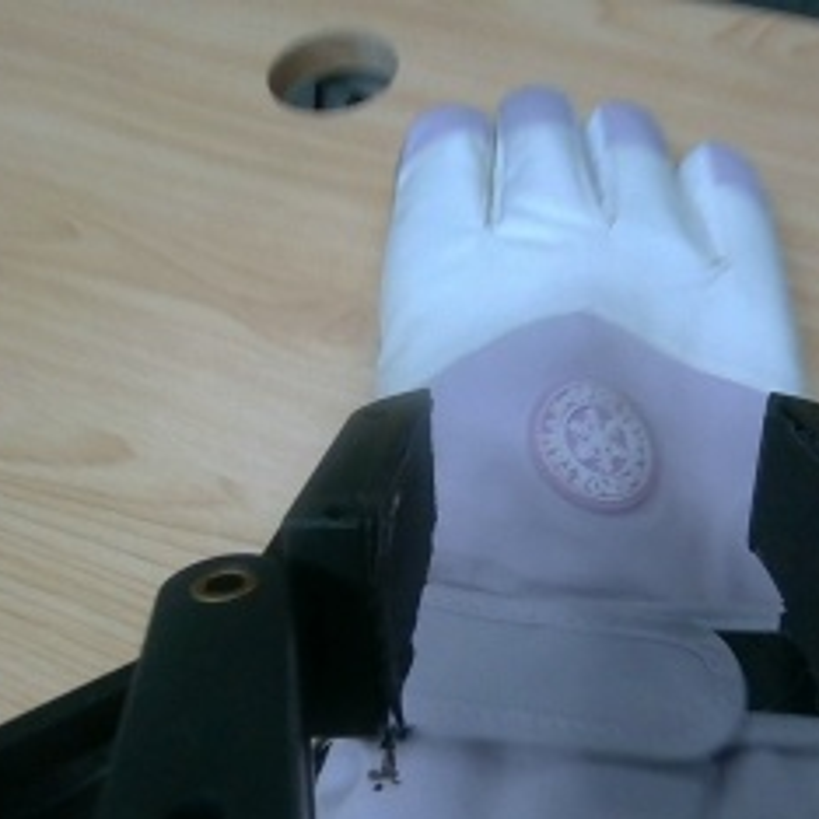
Estimate the width of the round embossed badge: is it below 1.1 centimeters?
A. Yes
B. No
B
Toward which side of the image, left or right, must the round embossed badge move to be horizontally centred?
A. right
B. left
B
